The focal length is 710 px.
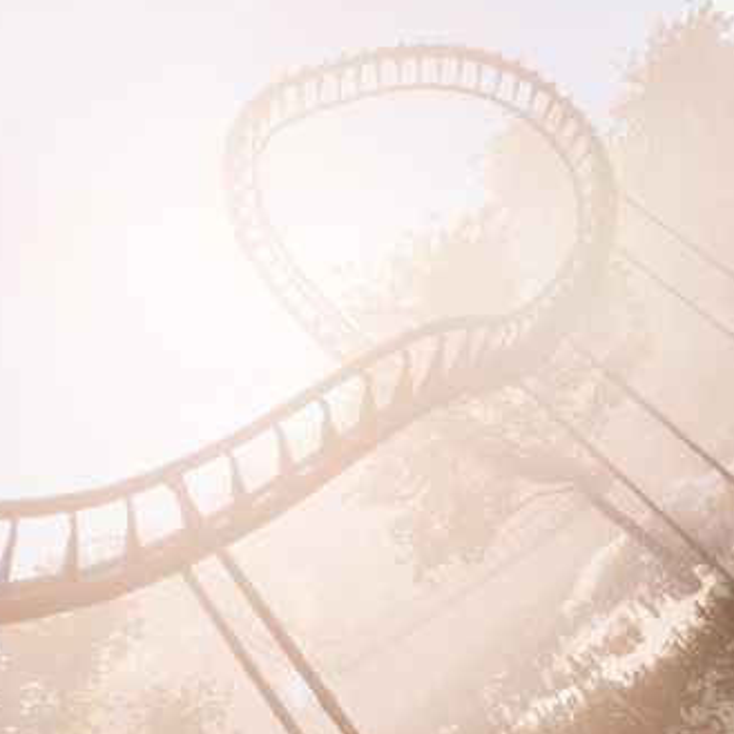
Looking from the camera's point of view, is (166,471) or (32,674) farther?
(32,674)

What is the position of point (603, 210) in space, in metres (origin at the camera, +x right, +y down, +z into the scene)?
(8.02, -5.28, 22.69)

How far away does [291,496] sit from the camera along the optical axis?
41.4 feet

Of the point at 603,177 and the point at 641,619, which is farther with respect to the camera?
the point at 641,619

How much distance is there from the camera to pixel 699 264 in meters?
61.7

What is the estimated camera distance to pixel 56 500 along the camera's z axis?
10924 millimetres

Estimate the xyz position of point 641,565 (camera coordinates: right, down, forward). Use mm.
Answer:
(14605, 10143, 37868)

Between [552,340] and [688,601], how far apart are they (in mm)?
16065

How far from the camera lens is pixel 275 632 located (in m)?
10.4

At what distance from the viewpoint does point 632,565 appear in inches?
1698

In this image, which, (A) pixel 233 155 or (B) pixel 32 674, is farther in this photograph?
(B) pixel 32 674

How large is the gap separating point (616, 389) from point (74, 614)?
78.8 feet

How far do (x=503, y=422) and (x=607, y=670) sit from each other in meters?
10.6

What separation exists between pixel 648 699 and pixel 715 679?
3066mm

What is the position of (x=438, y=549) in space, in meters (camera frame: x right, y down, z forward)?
(3.41, 7.78, 32.85)

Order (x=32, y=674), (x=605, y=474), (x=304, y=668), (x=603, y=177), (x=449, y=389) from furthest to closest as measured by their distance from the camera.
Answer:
(x=605, y=474) > (x=32, y=674) > (x=603, y=177) > (x=449, y=389) > (x=304, y=668)

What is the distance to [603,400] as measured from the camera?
33617mm

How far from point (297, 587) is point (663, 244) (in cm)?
4853

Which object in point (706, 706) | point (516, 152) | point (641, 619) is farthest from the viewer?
point (516, 152)

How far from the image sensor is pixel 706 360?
2800 inches

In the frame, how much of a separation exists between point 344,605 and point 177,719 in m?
35.3

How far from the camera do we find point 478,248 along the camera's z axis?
34742 mm

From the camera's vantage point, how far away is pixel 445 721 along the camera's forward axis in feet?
143
